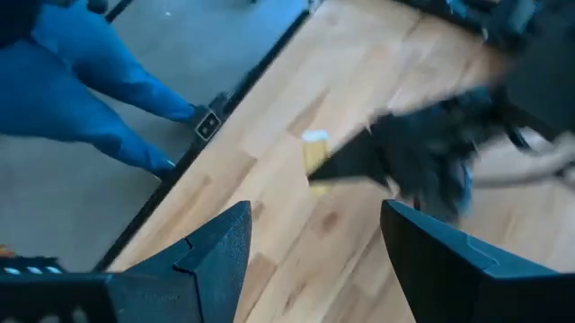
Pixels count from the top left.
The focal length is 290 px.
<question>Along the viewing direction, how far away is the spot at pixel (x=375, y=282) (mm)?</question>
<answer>about 422 millimeters</answer>
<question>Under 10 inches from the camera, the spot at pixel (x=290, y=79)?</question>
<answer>no</answer>
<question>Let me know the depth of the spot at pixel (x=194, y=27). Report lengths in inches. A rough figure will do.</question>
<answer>about 65 inches</answer>
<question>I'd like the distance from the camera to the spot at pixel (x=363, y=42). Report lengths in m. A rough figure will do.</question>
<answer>about 0.55 meters</answer>
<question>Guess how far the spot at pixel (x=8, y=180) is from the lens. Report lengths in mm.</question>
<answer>about 1462 millimeters</answer>
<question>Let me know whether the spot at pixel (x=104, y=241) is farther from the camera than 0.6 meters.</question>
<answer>yes</answer>
